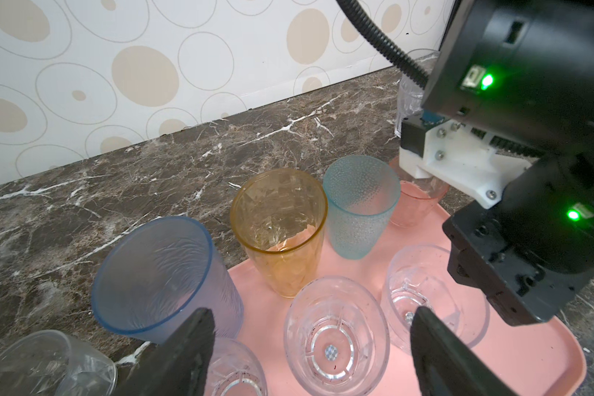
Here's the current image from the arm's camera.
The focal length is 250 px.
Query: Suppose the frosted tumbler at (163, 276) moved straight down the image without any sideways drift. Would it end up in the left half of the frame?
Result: yes
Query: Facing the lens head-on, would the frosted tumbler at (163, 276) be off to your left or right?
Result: right
